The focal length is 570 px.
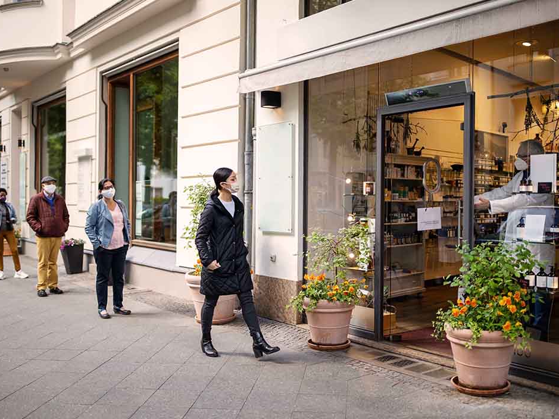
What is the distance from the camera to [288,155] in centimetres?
687

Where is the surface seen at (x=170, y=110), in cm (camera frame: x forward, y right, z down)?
(966, -184, -168)

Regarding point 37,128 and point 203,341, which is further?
point 37,128

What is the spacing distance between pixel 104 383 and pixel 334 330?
2.28 metres

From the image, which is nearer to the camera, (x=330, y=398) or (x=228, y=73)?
(x=330, y=398)

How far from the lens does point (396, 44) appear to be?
5164 millimetres

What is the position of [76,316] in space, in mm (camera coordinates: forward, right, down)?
(7399, -2639, 1397)

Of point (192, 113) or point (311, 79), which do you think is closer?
point (311, 79)

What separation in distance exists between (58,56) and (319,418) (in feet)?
34.5

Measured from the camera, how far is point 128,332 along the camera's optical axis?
658 cm

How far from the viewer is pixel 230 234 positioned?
565 cm

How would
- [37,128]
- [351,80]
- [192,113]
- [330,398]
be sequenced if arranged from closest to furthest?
[330,398] < [351,80] < [192,113] < [37,128]

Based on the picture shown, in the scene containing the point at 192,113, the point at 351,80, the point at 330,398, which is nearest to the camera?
the point at 330,398

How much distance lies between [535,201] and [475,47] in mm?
1698

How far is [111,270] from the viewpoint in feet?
28.1

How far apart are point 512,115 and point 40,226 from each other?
7.08 metres

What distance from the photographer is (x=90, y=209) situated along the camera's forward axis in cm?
744

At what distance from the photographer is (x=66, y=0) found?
476 inches

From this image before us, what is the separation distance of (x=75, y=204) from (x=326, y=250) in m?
7.49

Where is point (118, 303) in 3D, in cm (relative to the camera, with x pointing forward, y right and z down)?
(759, -214, 125)

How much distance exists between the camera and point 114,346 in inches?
236

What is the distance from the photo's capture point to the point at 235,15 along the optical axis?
765cm

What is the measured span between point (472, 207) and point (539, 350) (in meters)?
1.37
